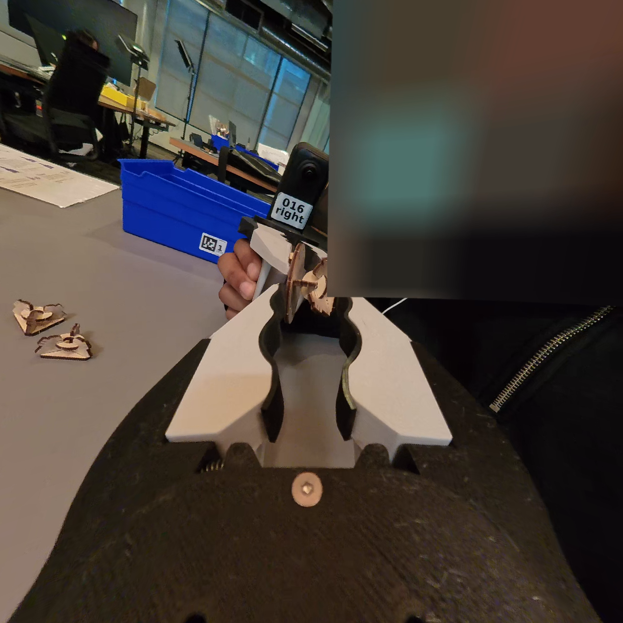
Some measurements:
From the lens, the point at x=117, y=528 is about 48 mm away.
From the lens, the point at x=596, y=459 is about 154 mm away.
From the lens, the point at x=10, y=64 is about 1772 mm away.
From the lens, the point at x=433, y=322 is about 281 mm away.
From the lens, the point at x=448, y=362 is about 259 mm away.
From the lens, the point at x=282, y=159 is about 2348 mm away.
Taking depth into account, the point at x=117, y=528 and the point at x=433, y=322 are 288 mm apart.
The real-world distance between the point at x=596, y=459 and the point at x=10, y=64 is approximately 3257 mm.
